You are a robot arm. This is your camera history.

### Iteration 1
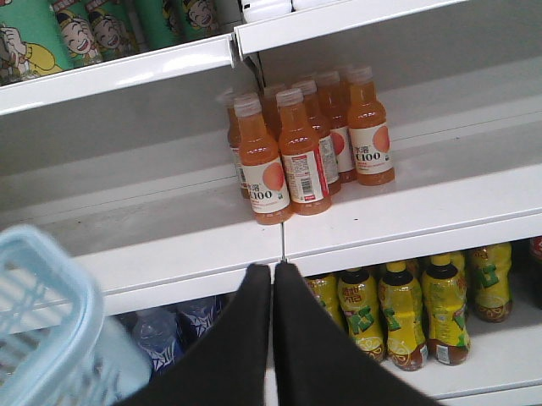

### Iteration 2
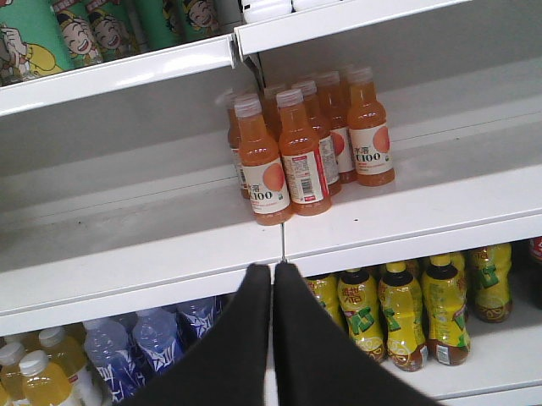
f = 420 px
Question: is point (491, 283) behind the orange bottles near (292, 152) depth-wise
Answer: Yes.

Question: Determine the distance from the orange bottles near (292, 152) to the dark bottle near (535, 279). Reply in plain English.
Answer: distance from the orange bottles near (292, 152) to the dark bottle near (535, 279) is roughly 515 millimeters

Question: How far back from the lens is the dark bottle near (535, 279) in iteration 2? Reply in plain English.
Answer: Looking through the camera, the dark bottle near (535, 279) in iteration 2 is about 766 millimeters away.

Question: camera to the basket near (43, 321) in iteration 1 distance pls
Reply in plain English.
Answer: The basket near (43, 321) in iteration 1 sits 599 millimeters from the camera.

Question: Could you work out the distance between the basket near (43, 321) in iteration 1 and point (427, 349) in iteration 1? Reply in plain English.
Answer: The vector from the basket near (43, 321) in iteration 1 to point (427, 349) in iteration 1 has a length of 604 millimeters.

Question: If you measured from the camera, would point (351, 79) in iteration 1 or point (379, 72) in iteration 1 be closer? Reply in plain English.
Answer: Of point (351, 79) in iteration 1 and point (379, 72) in iteration 1, the one in front from the camera's view is point (351, 79) in iteration 1.

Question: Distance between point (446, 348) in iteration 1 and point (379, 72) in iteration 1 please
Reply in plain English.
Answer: From point (446, 348) in iteration 1 to point (379, 72) in iteration 1 it is 508 millimeters.

